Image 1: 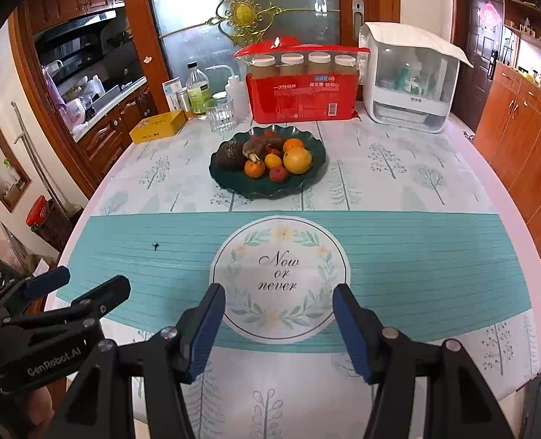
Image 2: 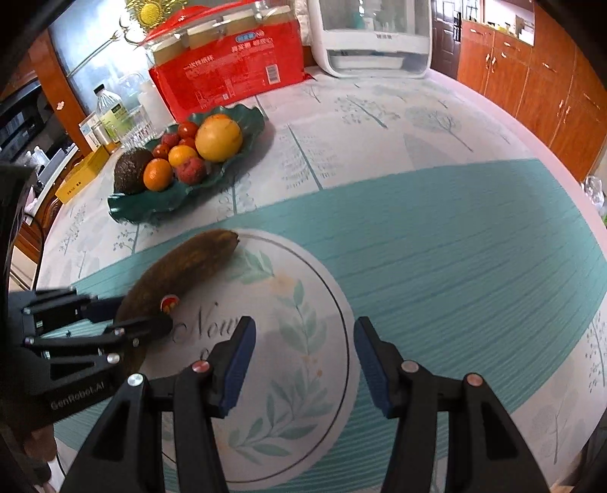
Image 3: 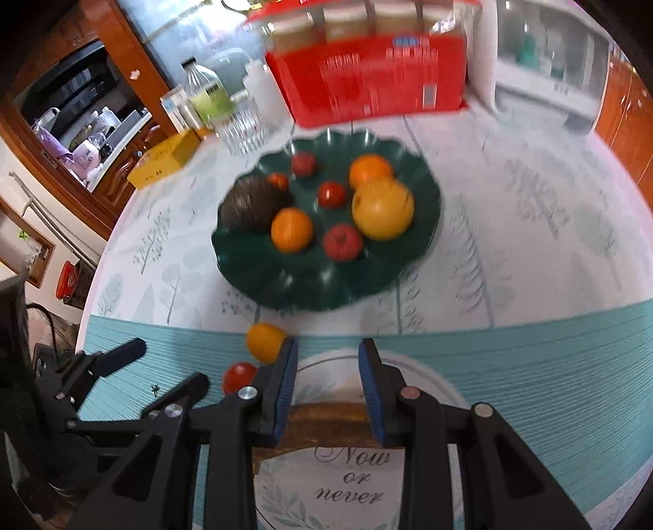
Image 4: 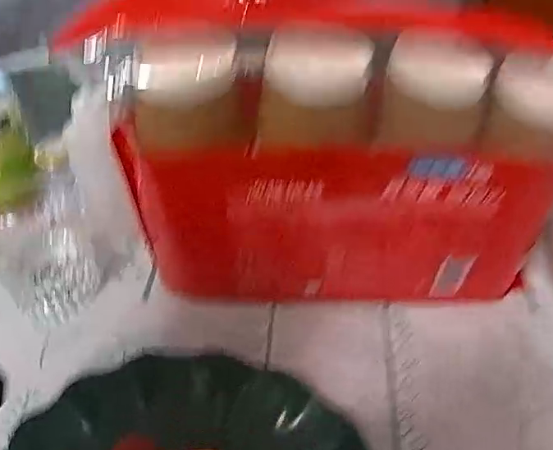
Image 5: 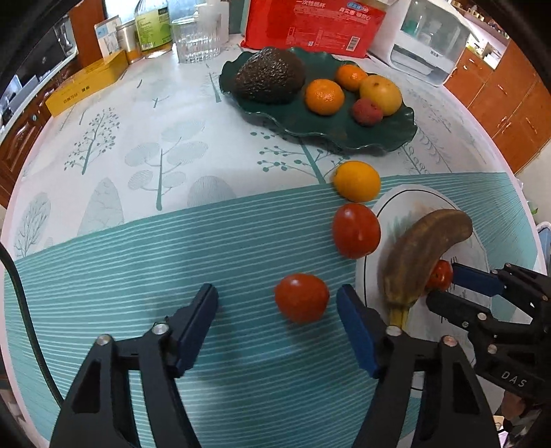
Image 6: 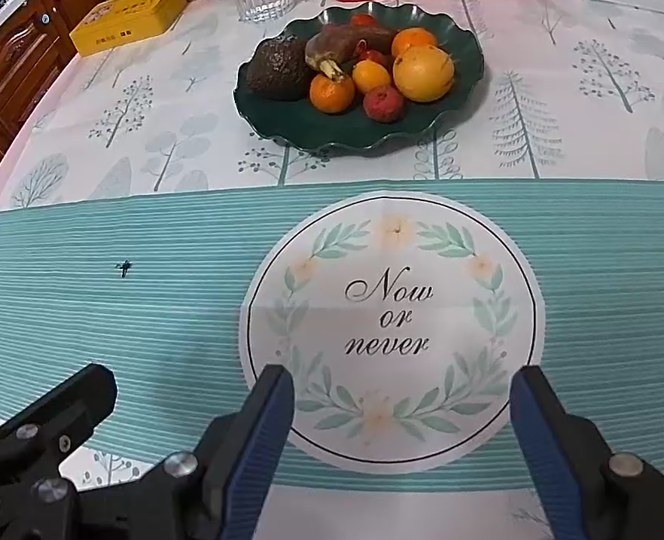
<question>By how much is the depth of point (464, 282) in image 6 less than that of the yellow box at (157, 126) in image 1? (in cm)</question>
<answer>31.5 cm</answer>
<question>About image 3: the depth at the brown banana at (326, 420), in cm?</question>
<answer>14.4 cm</answer>
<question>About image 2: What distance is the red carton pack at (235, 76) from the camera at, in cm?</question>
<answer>31.3 cm</answer>
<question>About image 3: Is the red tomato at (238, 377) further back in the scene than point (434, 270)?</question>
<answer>nope</answer>
